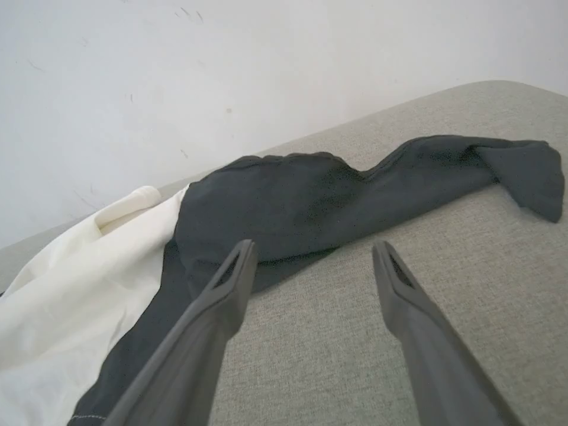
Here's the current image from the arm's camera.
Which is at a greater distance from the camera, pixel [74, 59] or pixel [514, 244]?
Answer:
Pixel [74, 59].
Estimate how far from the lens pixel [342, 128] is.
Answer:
About 394 mm.
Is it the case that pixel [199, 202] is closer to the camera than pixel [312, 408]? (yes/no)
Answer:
No.
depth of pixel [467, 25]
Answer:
About 453 mm.
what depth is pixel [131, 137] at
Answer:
About 573 mm.
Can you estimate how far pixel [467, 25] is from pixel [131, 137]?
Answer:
About 631 mm.
